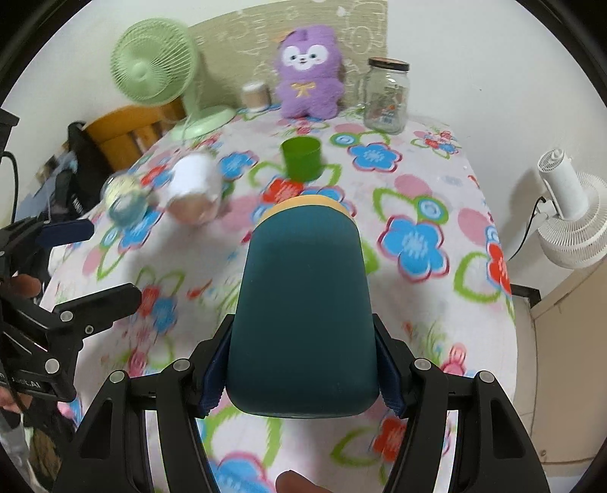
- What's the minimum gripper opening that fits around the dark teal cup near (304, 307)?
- Something like 5.7 centimetres.
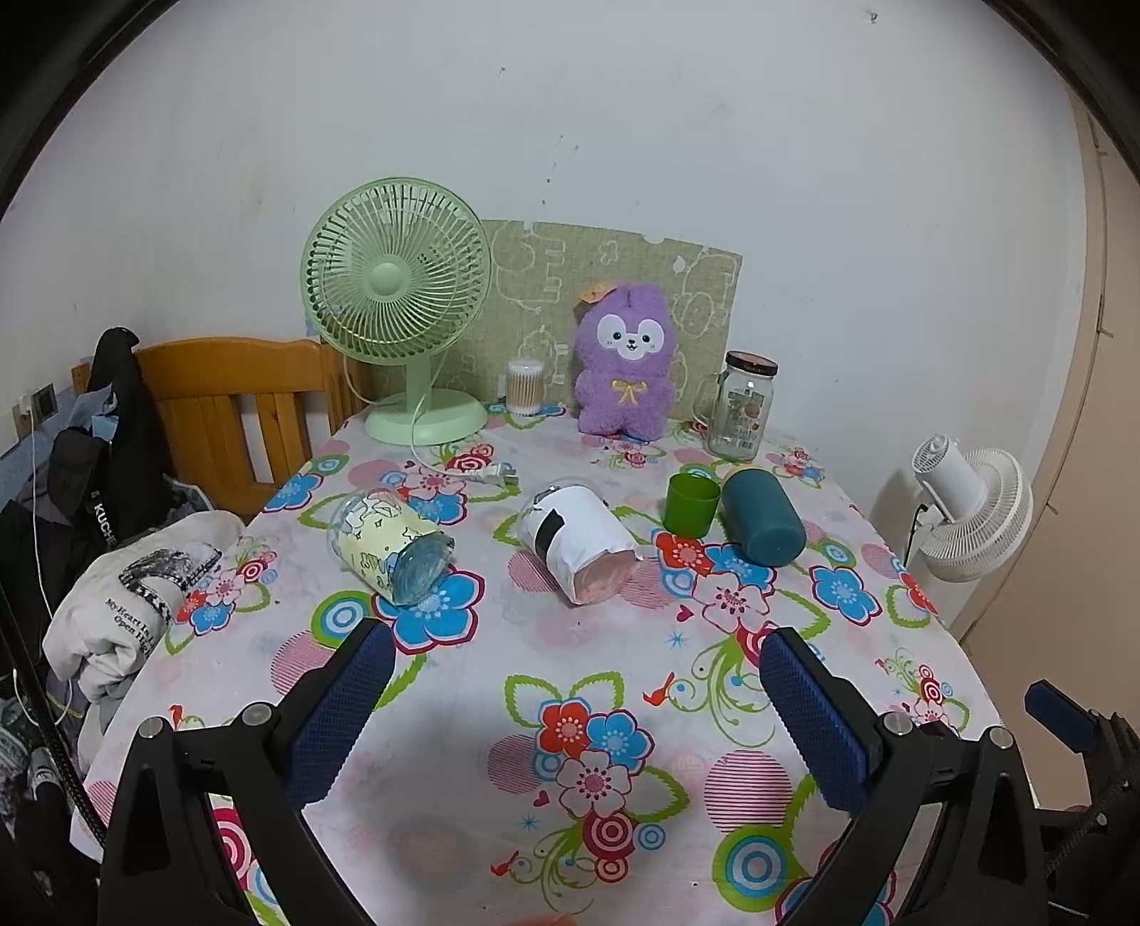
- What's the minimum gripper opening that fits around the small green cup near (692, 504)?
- Something like 5.1 centimetres.
